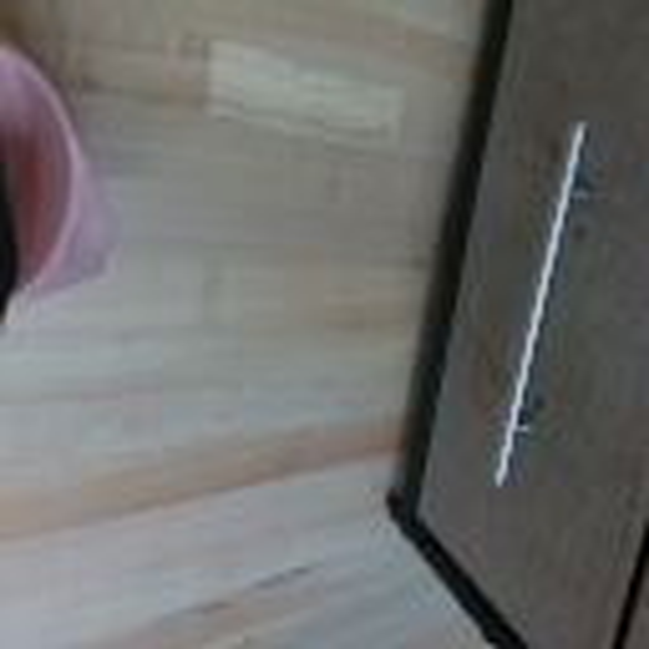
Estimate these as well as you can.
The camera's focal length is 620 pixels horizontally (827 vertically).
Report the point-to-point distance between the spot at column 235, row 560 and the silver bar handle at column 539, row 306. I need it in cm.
A straight line from the spot at column 235, row 560 to the silver bar handle at column 539, row 306 would be 29.7 cm long.
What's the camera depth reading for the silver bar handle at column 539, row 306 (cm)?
Relative to the camera, the silver bar handle at column 539, row 306 sits at a depth of 48.6 cm.
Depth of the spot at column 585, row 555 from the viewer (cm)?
The spot at column 585, row 555 is at a depth of 45.8 cm.
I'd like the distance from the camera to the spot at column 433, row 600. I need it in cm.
The depth of the spot at column 433, row 600 is 72.7 cm.
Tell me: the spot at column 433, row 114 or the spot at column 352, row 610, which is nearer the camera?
Of the spot at column 433, row 114 and the spot at column 352, row 610, the one in front from the camera's view is the spot at column 433, row 114.
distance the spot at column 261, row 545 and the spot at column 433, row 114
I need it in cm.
Going straight from the spot at column 261, row 545 to the spot at column 433, row 114 covers 32.3 cm.
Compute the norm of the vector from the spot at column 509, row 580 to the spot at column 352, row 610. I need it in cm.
The real-world distance between the spot at column 509, row 580 and the spot at column 352, row 610 is approximately 19.5 cm.
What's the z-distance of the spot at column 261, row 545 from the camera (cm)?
From the lens, the spot at column 261, row 545 is about 55.3 cm away.
